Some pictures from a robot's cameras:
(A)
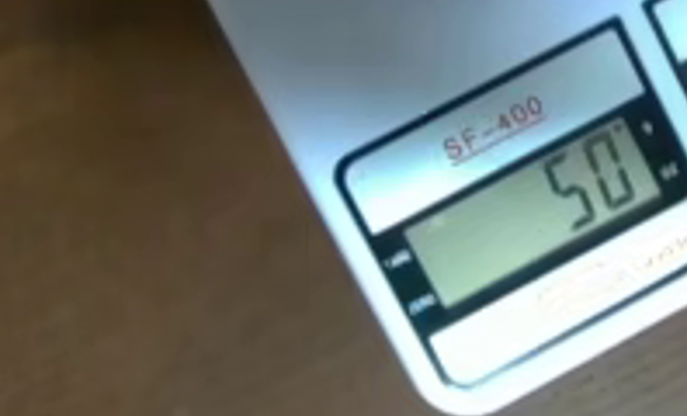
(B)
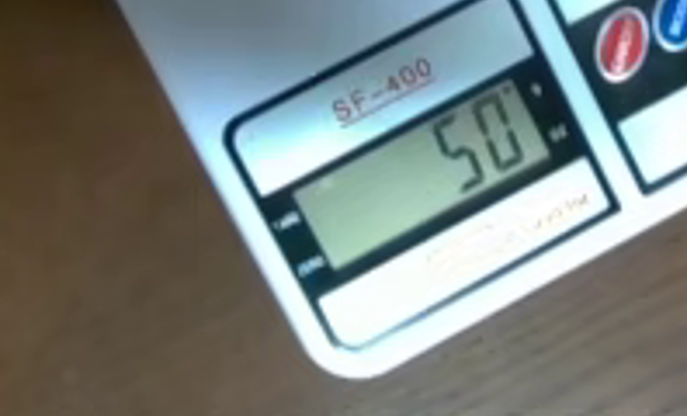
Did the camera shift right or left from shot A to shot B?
right

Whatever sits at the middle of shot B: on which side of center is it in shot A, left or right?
right

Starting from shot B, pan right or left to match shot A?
left

